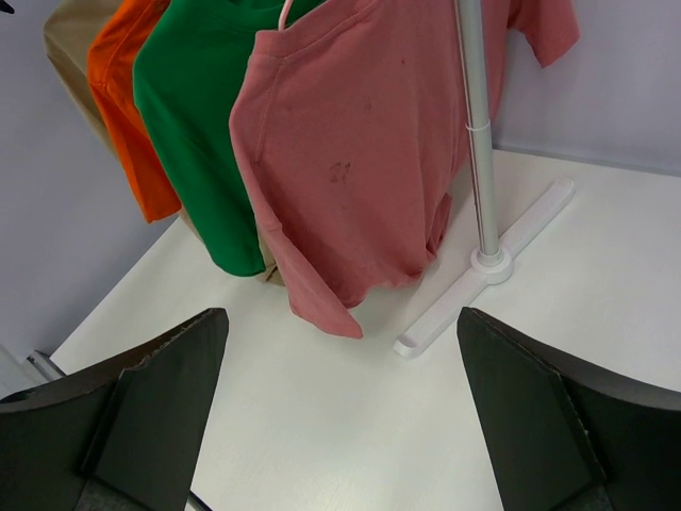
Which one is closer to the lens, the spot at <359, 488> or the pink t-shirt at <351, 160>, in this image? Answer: the pink t-shirt at <351, 160>
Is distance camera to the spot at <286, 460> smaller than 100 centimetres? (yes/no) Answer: yes
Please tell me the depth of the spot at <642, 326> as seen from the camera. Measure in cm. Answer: ~49.5 centimetres
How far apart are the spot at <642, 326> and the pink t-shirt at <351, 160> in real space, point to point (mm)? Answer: ~403 millimetres
